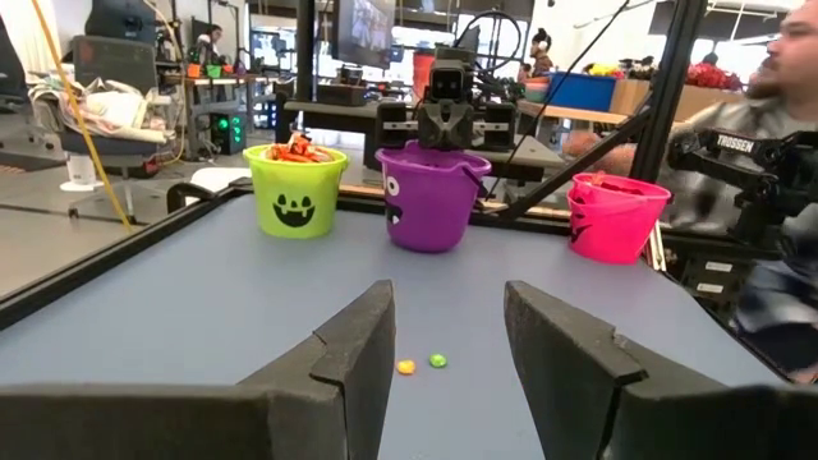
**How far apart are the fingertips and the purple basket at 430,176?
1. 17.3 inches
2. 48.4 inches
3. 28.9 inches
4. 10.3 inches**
1

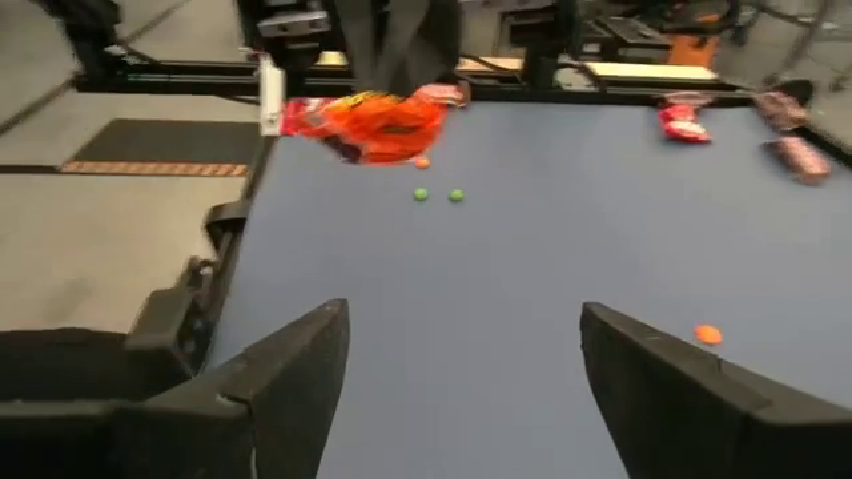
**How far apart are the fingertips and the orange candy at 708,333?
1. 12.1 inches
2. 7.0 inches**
1

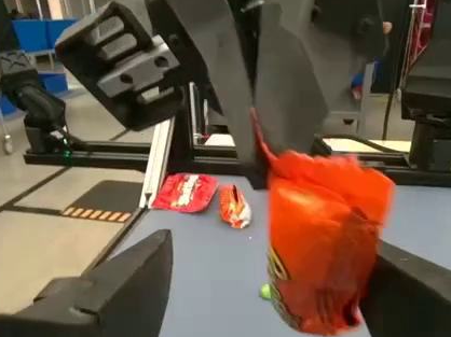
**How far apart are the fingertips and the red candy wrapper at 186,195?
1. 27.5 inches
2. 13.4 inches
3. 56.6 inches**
2

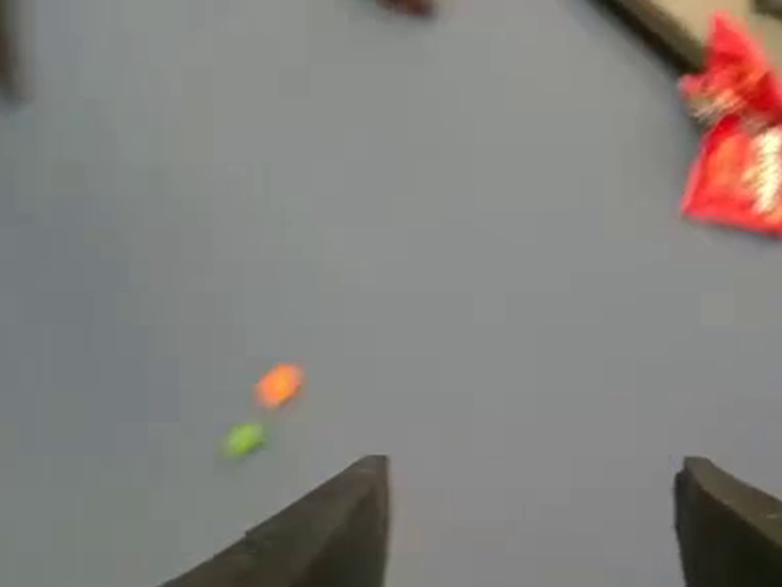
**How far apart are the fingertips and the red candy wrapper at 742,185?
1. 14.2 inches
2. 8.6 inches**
1

